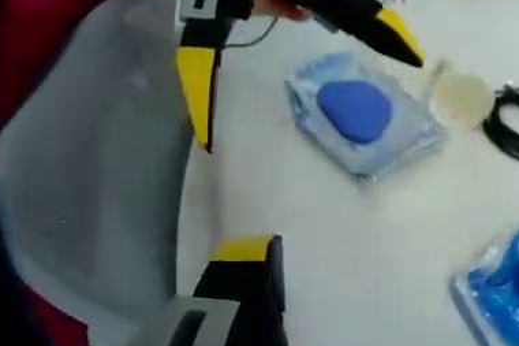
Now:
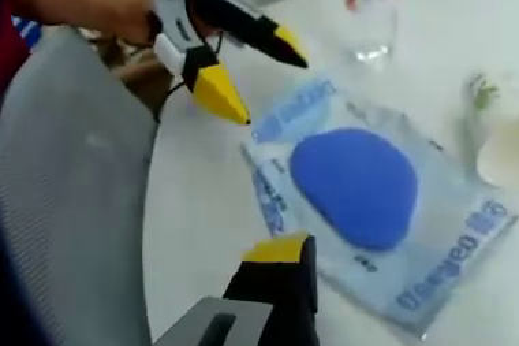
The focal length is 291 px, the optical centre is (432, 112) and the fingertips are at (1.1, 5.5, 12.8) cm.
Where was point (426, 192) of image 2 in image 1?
[396, 119]
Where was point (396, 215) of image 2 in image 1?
[375, 127]
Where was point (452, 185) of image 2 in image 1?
[413, 117]
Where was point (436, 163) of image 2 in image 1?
[406, 105]
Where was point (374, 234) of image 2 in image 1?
[360, 134]
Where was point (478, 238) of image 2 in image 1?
[419, 143]
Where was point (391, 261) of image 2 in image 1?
[366, 149]
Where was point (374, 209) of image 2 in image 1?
[363, 123]
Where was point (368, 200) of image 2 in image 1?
[361, 117]
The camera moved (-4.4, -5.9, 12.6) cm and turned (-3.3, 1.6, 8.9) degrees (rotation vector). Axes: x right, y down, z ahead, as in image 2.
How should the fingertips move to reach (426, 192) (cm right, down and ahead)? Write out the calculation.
In image 1: (396, 119)
Lens distortion: small
With the camera's turn undone = (396, 119) rotated by (3.3, -1.6, -8.9) degrees = (388, 108)
Disparity in y = 108 - 192 = -84 px
Pixels from centre = 108 - 112 = -4 px
Depth = (focal length * move down - pixels from centre * move ahead) / disparity = (291 * (-5.9) - (-4) * 12.6) / (-84) = (-1716.9 - (-50.4)) / (-84) = -1666.5 / (-84) = 19.8 cm
Right of the camera = (x - centre x) * depth / focal length = (426 - 432) * 19.8 / 291 = -0.4 cm
Down from the camera = (y - centre y) * depth / focal length = (192 - 112) * 19.8 / 291 = 5.4 cm
Offset = (right, down, depth) - fingertips = (-0.4, 5.4, 19.8) - (1.1, 5.5, 12.8) = (-1.5, -0.1, 7.0) cm
Would the fingertips close on that exact spot? no
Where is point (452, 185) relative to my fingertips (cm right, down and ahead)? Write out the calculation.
In image 1: (413, 117)
Lens distortion: small
With the camera's turn undone = (413, 117) rotated by (3.3, -1.6, -8.9) degrees = (405, 104)
Disparity in y = 104 - 185 = -81 px
Pixels from centre = 104 - 112 = -8 px
Depth = (focal length * move down - pixels from centre * move ahead) / disparity = (291 * (-5.9) - (-8) * 12.6) / (-81) = (-1716.9 - (-100.8)) / (-81) = -1616.1 / (-81) = 20.0 cm
Right of the camera: about 1.5 cm
Down from the camera: about 5.1 cm
Offset = (right, down, depth) - fingertips = (1.5, 5.1, 20.0) - (1.1, 5.5, 12.8) = (0.4, -0.4, 7.2) cm
Would the fingertips close on that exact spot? no
